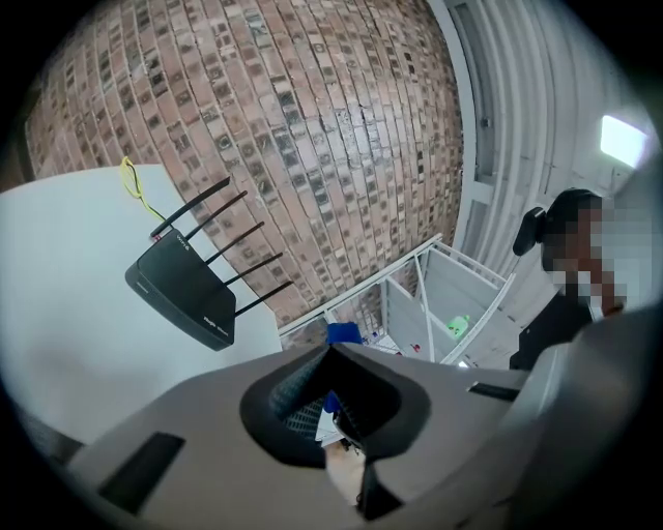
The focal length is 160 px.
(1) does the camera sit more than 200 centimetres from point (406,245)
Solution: no
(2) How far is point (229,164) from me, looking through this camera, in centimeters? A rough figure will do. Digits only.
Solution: 42
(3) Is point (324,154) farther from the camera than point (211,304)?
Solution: yes
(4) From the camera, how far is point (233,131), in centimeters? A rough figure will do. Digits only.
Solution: 37
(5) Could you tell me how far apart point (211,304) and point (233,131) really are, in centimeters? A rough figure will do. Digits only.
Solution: 53
